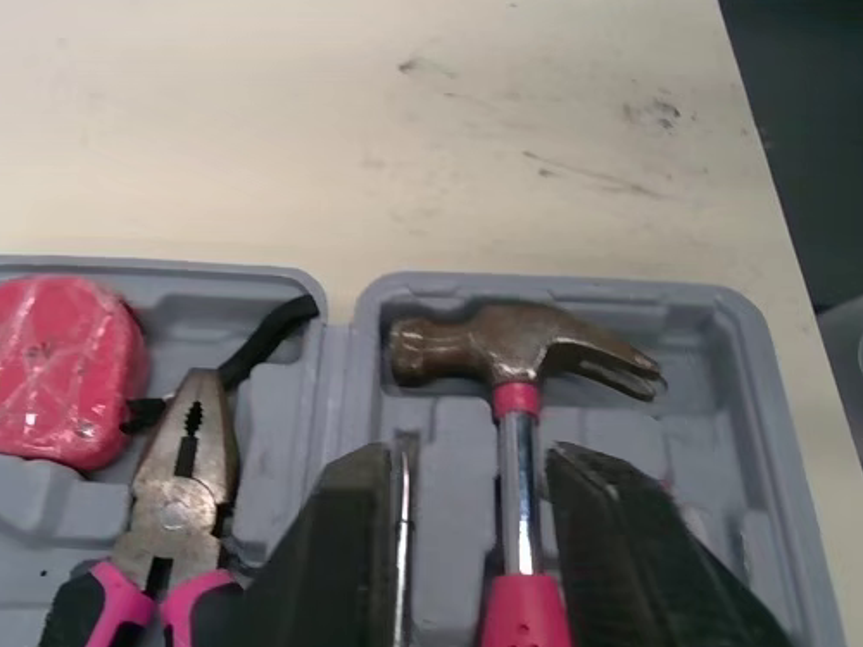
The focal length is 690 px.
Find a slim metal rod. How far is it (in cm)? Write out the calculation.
Position in the image: (522, 547)
Edge pixels: (516, 411), (522, 573)
Apparent size = sqrt((522 - 516)**2 + (573 - 411)**2) = 162 px
Physical size ~ 4.3 cm
Distance = focal length * physical size / apparent size = 690 * 4.3 / 162 = 18.3 cm
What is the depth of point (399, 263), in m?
0.234
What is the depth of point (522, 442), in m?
0.181
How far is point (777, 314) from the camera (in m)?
0.225
